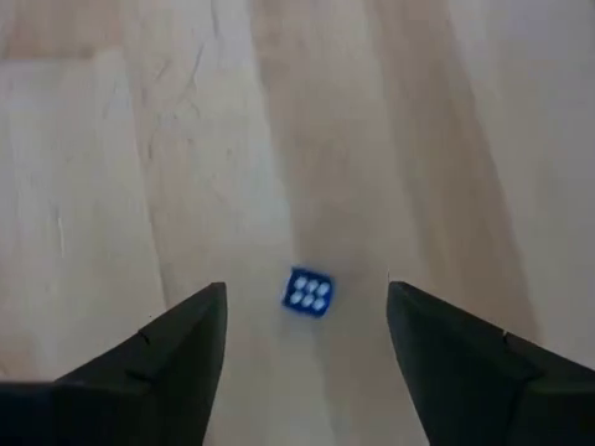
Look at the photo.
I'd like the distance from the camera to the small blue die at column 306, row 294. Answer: I'd say 13.5 centimeters.
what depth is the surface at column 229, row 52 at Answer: It's about 14.7 centimeters away.
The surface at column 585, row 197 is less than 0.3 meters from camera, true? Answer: yes
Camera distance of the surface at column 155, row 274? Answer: Maybe 13.4 centimeters.
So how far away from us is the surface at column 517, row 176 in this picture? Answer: Depth: 15.6 centimeters.
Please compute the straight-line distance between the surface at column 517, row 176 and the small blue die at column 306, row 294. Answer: Around 9.2 centimeters, point to point.
